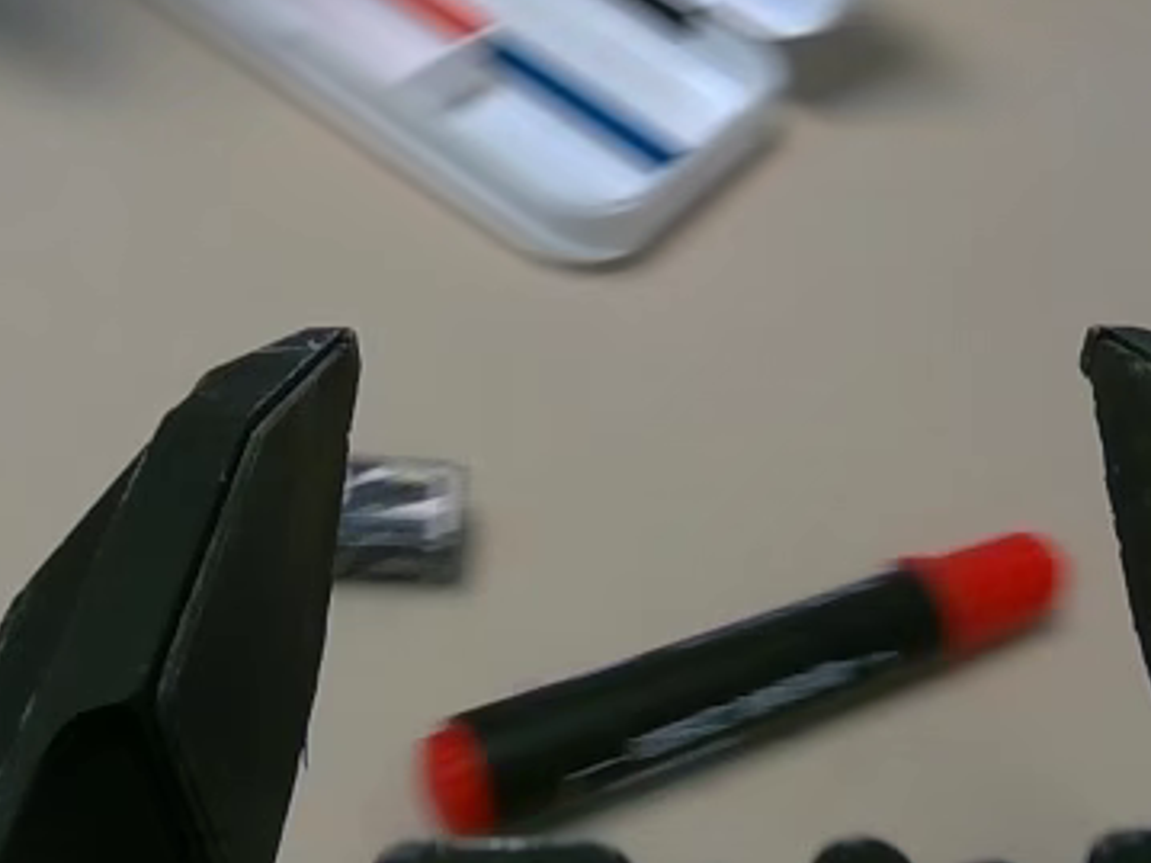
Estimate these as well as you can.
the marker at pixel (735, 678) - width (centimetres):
1.6
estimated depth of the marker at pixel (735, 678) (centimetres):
19.2
